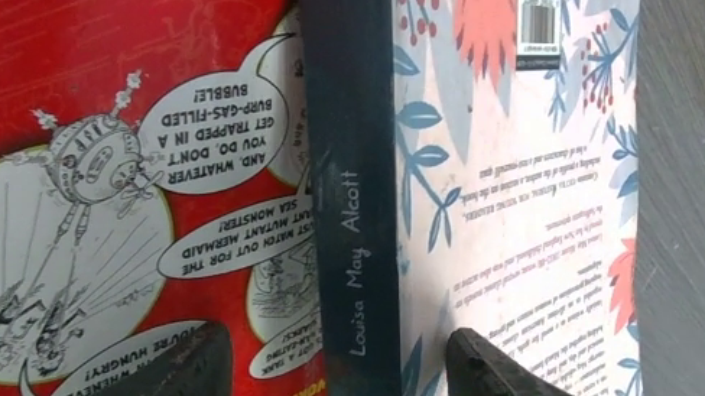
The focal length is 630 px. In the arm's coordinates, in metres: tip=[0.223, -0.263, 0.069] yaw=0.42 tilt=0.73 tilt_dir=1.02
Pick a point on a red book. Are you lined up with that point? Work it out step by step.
Red book: pixel (32, 65)
Spot straight below the gripper: (334, 338)
Error right in the picture: about -0.052 m
Error up in the picture: about 0.068 m
Picture right, in the arm's axes = (cos(yaw), sin(yaw)) = (cos(0.42), sin(0.42)) = (0.913, 0.408)
Picture up, in the arm's axes = (-sin(yaw), cos(yaw)) = (-0.408, 0.913)
Move = error right * picture right + error up * picture up = -0.052 * (0.913, 0.408) + 0.068 * (-0.408, 0.913) = (-0.075, 0.041) m
New position = tip + move = (0.223, -0.263) + (-0.075, 0.041) = (0.148, -0.222) m
Length of the move = sqrt((-0.075)^2 + 0.041^2) = 0.085 m
Lined up (within 0.02 m)? 0.085 >= 0.02, so no
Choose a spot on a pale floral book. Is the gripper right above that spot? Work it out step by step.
Pale floral book: pixel (470, 18)
Spot straight below the gripper: (334, 338)
Error right in the picture: about 0.036 m
Error up in the picture: about 0.069 m
Picture right, in the arm's axes = (cos(yaw), sin(yaw)) = (cos(0.42), sin(0.42)) = (0.913, 0.408)
Picture up, in the arm's axes = (-sin(yaw), cos(yaw)) = (-0.408, 0.913)
Move = error right * picture right + error up * picture up = 0.036 * (0.913, 0.408) + 0.069 * (-0.408, 0.913) = (0.005, 0.078) m
New position = tip + move = (0.223, -0.263) + (0.005, 0.078) = (0.228, -0.185) m
Length of the move = sqrt(0.005^2 + 0.078^2) = 0.078 m
Lined up (within 0.02 m)? 0.078 >= 0.02, so no
